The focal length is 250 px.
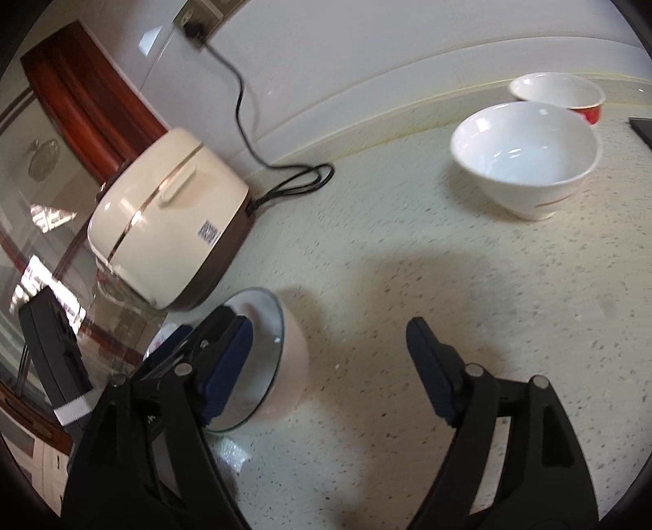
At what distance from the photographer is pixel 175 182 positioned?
0.267 m

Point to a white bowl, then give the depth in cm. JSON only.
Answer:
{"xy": [525, 155], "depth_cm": 14.3}

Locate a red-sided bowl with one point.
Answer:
(562, 93)

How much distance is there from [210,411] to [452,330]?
13.4cm

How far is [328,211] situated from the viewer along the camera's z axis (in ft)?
0.981

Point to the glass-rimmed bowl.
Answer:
(281, 358)

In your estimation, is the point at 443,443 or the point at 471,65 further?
the point at 471,65

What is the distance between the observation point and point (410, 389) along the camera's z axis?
0.125 metres

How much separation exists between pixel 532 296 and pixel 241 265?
0.343 m

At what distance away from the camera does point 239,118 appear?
1.264ft

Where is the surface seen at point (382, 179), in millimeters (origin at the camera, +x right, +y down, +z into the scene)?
(62, -86, 277)

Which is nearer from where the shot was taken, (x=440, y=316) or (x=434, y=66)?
(x=440, y=316)

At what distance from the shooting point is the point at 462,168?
212mm

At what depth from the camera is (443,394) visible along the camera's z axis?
0.223 feet

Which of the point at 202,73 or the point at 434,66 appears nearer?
the point at 434,66

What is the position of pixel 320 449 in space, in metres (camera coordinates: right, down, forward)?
(-0.006, 0.127, 0.127)

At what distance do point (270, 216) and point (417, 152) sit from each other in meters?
0.243

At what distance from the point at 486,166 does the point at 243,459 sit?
303mm

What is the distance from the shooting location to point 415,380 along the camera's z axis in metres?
0.128

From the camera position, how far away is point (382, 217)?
236mm
